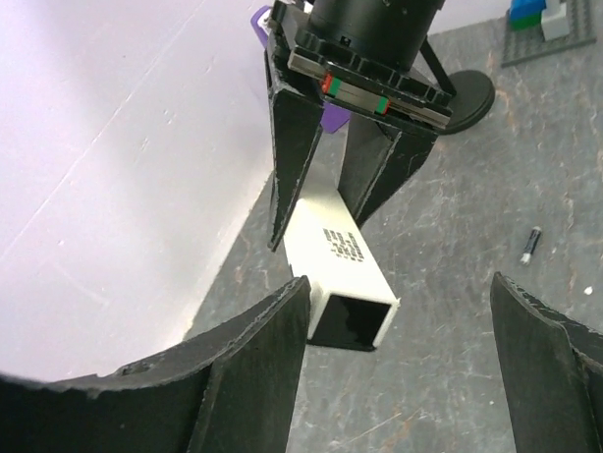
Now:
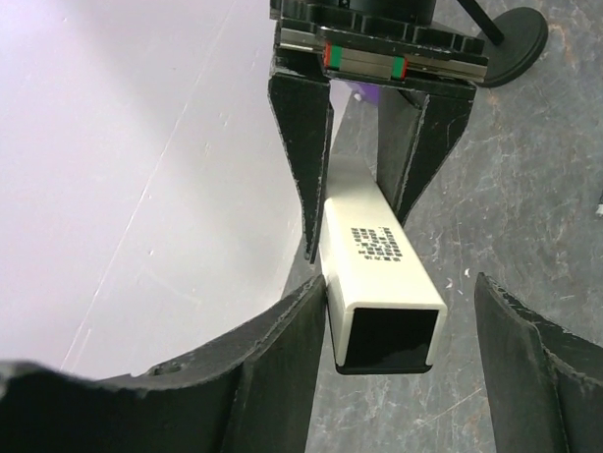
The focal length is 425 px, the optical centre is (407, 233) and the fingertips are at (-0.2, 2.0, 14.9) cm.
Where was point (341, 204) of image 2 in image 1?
[313, 205]
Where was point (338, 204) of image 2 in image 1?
[310, 205]
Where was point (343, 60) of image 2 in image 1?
[339, 90]
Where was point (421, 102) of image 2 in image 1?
[394, 136]
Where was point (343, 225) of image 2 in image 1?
[316, 224]
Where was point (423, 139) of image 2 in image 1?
[389, 165]
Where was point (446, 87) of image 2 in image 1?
[416, 128]
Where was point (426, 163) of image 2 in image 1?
[388, 185]
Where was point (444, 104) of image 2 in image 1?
[411, 141]
